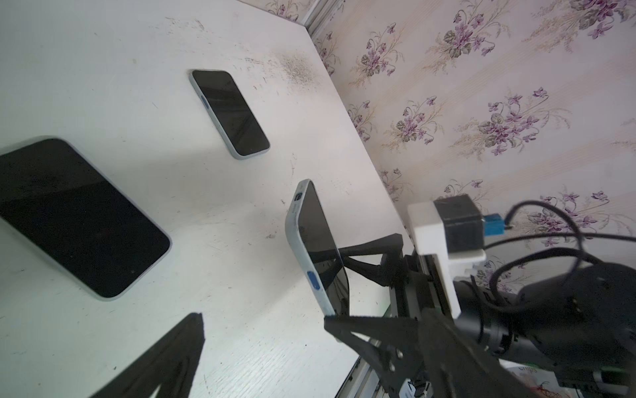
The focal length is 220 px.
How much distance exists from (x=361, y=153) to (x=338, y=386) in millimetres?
476

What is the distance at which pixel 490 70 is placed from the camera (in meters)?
0.51

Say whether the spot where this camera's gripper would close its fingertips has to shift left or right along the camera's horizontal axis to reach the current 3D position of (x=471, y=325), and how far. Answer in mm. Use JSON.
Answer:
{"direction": "right", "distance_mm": 136}

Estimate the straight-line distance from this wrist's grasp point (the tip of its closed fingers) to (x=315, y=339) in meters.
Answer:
0.28

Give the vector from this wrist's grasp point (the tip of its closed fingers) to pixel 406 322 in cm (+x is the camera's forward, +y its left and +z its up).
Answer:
(7.9, -7.3, -4.1)

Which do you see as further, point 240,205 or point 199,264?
point 240,205

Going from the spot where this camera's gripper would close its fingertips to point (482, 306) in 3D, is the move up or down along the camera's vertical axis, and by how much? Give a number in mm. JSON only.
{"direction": "down", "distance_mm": 40}

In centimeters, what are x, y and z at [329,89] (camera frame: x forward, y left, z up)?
(62.2, -4.5, 27.8)

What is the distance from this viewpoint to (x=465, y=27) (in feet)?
1.68

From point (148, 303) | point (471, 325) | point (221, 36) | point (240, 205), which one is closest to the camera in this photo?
point (471, 325)

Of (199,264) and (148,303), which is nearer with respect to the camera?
(148,303)

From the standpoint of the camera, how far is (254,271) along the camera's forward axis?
0.31 m

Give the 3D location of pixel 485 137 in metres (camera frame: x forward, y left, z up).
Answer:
(0.543, -0.419, 0.133)

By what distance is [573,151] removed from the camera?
46.3 cm

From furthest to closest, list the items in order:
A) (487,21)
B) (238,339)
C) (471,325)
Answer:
(487,21) > (238,339) > (471,325)

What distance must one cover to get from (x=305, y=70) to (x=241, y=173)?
0.37 meters

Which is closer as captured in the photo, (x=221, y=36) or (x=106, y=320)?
(x=106, y=320)

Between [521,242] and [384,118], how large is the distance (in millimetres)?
461

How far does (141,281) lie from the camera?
0.23 meters

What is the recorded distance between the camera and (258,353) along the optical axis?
10.81 inches

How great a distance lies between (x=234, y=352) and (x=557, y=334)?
0.961 ft

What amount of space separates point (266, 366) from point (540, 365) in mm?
272

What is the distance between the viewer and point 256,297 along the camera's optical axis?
296mm

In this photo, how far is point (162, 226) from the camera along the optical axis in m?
0.26

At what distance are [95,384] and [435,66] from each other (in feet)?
2.52

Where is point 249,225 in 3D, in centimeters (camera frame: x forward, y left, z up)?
(32.5, 9.4, -3.9)

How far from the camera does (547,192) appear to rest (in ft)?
1.65
